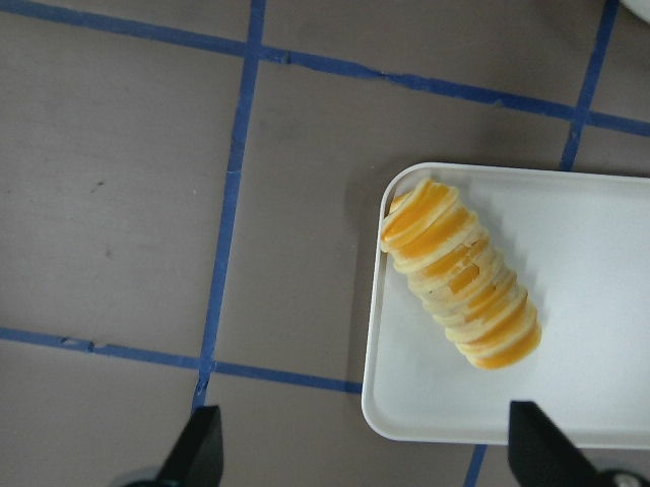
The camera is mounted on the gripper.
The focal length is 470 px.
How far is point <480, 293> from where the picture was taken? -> 321 mm
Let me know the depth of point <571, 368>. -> 380 mm
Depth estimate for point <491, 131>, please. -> 339 mm
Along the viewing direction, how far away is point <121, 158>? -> 335 mm
